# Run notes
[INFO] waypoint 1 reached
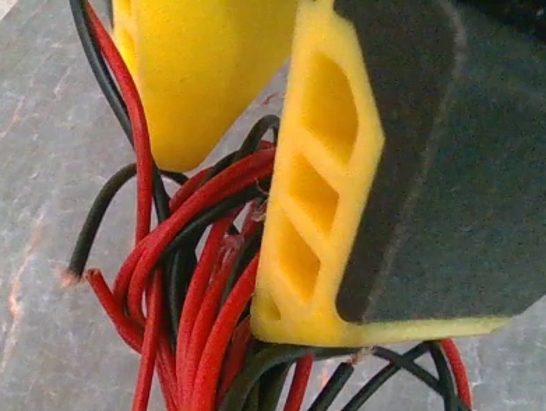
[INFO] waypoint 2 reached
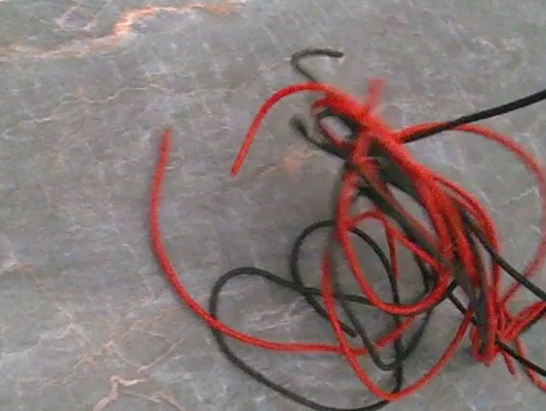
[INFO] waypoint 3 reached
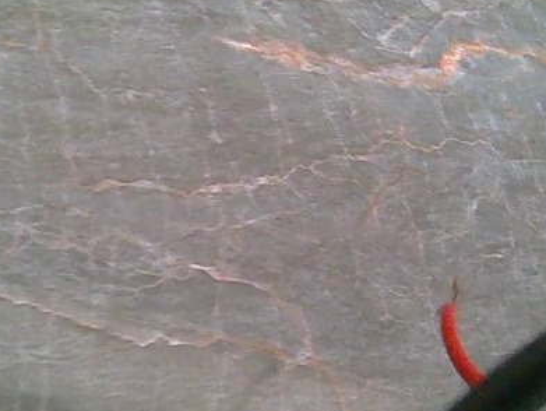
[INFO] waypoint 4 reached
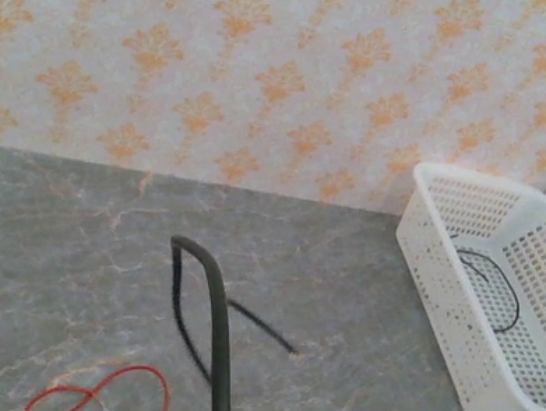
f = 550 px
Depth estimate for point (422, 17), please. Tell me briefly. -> Depth: 58.6 centimeters.
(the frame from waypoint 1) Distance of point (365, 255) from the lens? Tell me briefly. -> Close to 6.1 centimeters.
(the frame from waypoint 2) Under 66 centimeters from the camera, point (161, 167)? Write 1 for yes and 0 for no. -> 1
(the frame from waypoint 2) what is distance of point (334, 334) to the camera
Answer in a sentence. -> Point (334, 334) sits about 27.7 centimeters away.
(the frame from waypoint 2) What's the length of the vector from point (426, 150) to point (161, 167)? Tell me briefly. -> 17.9 centimeters
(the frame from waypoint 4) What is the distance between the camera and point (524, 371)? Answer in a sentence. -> It's about 72.0 centimeters away.
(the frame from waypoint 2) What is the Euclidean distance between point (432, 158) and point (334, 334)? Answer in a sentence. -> I'd say 14.4 centimeters.
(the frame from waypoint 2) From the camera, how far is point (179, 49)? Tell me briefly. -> 30.0 centimeters.
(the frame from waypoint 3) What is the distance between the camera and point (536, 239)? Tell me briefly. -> 21.2 centimeters.
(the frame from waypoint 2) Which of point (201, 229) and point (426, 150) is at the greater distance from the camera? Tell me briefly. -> point (426, 150)
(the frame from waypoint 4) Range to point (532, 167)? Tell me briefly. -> 81.3 centimeters.
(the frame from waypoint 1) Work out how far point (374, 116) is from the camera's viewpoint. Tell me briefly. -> Looks like 5.6 centimeters.
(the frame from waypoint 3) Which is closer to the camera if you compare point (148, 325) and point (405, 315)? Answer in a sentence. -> That would be point (148, 325).
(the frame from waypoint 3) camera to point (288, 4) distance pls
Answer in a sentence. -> That's 20.3 centimeters.
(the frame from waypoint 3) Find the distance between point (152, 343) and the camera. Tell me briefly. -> Somewhere near 13.5 centimeters.
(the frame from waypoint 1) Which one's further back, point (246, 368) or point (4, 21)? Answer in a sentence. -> Point (4, 21) is further away.
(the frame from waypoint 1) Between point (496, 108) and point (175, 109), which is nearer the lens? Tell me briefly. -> Closer: point (496, 108)
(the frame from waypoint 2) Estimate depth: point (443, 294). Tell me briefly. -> Somewhere near 28.7 centimeters.
